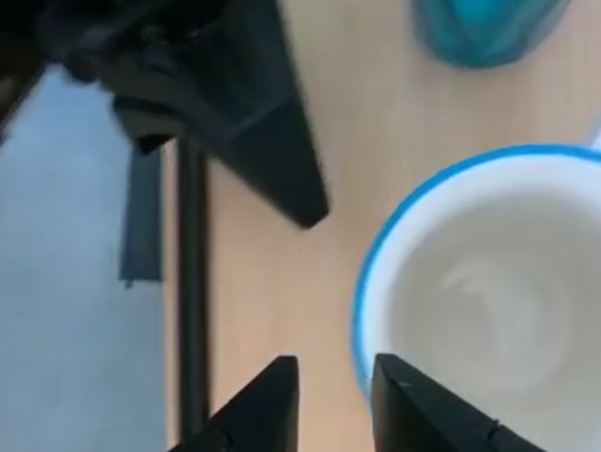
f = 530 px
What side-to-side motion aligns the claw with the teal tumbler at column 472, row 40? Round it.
My estimate is 7 cm to the right.

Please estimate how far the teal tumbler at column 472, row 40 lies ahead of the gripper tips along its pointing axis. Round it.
Approximately 15 cm.

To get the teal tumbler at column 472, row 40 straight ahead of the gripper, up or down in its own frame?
You'd move up.

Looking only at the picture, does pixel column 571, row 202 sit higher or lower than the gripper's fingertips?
Pixel column 571, row 202 is higher in the picture.

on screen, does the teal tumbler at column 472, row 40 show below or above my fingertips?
In the picture, the teal tumbler at column 472, row 40 is above the fingertips.

